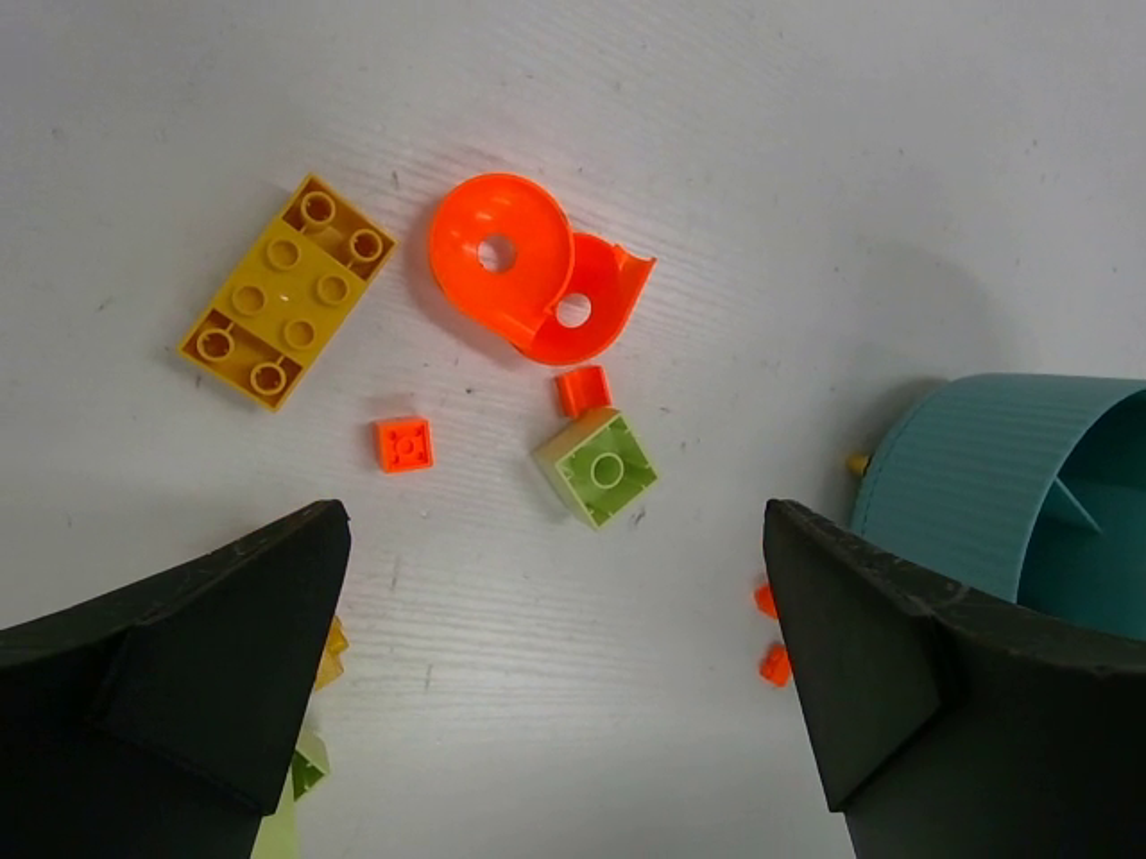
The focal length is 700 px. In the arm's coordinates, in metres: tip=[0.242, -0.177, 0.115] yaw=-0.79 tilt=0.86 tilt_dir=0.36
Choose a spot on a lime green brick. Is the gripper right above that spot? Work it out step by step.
Lime green brick: at (595, 464)
Where the gripper would land: (431, 454)
Offset right in the image ≈ 0.057 m
Offset up in the image ≈ -0.005 m
Image right, in the arm's axes = (cos(yaw), sin(yaw)) = (cos(-0.79), sin(-0.79)) = (0.704, -0.710)
Image up, in the arm's axes = (-sin(yaw), cos(yaw)) = (0.710, 0.704)
Move = offset right × image right + offset up × image up = 0.057 × (0.704, -0.710) + (-0.005) × (0.710, 0.704) = (0.037, -0.044) m
New position = tip + move = (0.242, -0.177) + (0.037, -0.044) = (0.279, -0.221) m
Distance to move = √(0.037² + (-0.044)²) = 0.057 m
Lined up (within 0.02 m)? 0.057 ≥ 0.02, so no
